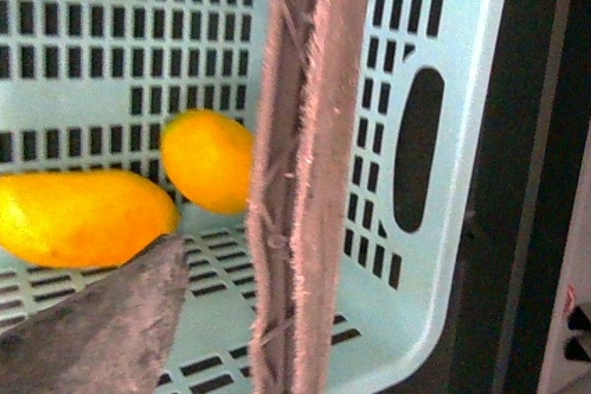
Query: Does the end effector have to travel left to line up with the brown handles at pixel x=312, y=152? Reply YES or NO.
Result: YES
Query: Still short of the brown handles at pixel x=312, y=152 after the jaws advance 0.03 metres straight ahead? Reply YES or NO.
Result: NO
